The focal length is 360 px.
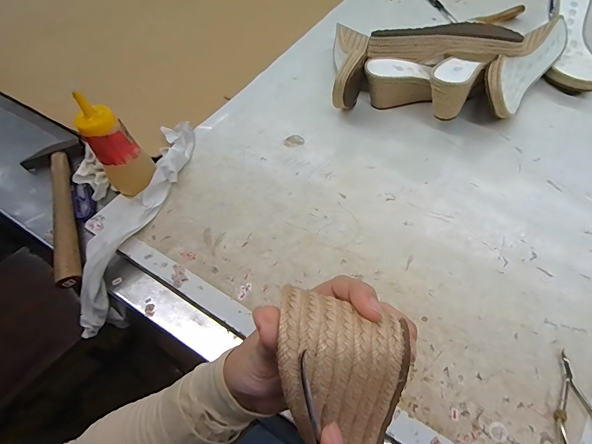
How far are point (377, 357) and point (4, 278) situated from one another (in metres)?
0.904

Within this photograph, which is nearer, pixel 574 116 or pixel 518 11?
pixel 574 116

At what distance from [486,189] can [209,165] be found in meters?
0.410

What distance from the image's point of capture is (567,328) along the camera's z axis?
37.7 cm

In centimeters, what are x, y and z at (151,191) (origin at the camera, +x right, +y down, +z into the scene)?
(-20.5, -4.3, 53.4)

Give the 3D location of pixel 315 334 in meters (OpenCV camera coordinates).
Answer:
(0.010, 0.057, 0.181)

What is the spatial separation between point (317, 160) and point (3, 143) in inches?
22.27

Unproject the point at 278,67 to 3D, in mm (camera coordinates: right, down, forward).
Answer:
(-32, -298, 708)

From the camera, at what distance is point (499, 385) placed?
0.354 m

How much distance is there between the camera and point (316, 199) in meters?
0.510

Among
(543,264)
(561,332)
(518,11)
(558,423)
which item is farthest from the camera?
(518,11)

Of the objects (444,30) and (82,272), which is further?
(444,30)

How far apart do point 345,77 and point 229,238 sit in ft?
0.921

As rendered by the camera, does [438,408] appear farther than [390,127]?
No

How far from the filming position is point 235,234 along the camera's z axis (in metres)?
0.490

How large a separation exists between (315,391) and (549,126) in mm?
572

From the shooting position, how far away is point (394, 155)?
0.541 meters

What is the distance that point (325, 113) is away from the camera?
61.2cm

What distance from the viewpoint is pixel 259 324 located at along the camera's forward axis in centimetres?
17.8

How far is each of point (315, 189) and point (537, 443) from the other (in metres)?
0.379

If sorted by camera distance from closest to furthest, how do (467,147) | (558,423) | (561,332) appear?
(558,423) < (561,332) < (467,147)

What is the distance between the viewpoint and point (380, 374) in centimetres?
18.8

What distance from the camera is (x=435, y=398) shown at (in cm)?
35.5
